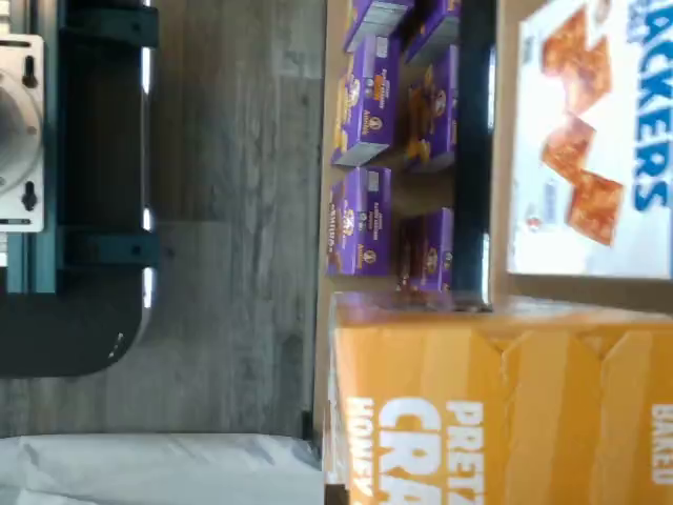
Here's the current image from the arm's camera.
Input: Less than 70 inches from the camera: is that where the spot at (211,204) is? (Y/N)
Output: Y
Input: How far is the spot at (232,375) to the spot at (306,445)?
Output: Approximately 6.6 inches.
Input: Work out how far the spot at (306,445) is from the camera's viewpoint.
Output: The camera is 40.4 inches from the spot at (306,445).
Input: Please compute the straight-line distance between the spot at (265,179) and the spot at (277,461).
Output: Roughly 18.0 inches in a straight line.
